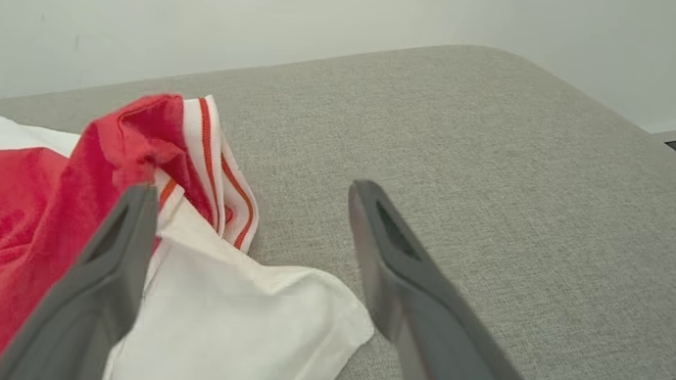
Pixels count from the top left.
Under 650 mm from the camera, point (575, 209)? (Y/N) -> Y
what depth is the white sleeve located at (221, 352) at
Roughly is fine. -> About 190 mm
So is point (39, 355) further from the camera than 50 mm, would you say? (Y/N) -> Y
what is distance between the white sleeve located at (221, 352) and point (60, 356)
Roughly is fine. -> About 132 mm
